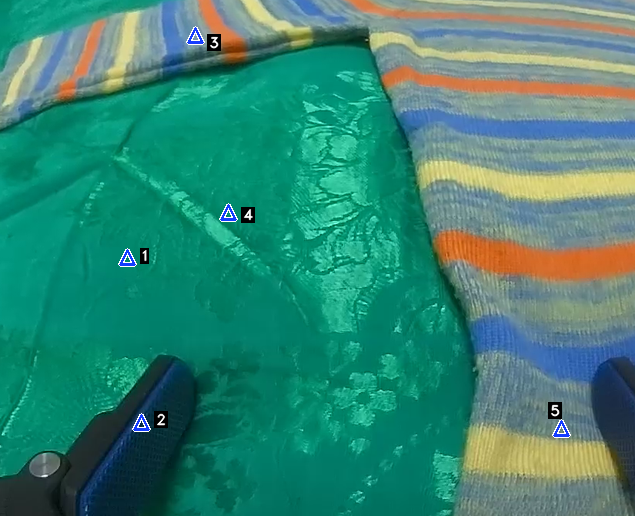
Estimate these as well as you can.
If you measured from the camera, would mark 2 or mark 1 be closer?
mark 2
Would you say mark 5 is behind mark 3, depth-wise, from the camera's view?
no
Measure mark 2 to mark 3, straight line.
about 198 millimeters
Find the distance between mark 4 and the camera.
about 134 millimeters
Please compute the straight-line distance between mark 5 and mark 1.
about 118 millimeters
